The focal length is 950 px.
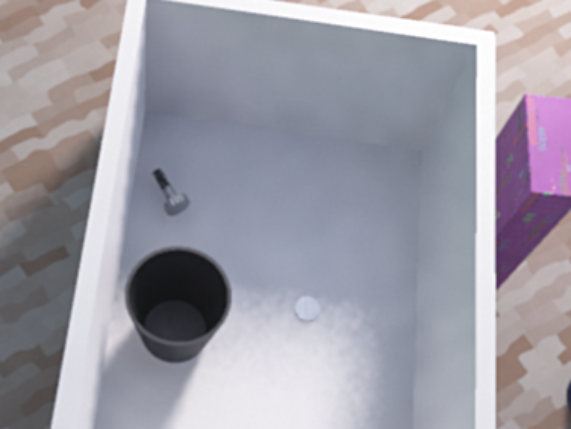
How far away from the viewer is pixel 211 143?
91.8 cm

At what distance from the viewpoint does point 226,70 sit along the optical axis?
2.806ft

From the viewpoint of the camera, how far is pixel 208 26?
2.636ft

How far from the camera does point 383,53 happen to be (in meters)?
0.82

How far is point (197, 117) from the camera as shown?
92.4cm

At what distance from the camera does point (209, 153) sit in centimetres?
91.2

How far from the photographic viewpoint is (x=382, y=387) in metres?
0.83

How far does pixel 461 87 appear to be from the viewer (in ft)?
2.73

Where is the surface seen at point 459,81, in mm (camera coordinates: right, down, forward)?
(149, -113, 840)

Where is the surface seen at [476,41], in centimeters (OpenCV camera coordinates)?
(15.5, -14.0, 80.1)

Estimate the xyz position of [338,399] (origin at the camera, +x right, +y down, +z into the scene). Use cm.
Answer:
(4.6, 16.1, 81.8)

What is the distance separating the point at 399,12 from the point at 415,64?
212mm

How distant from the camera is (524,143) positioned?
75.4 centimetres
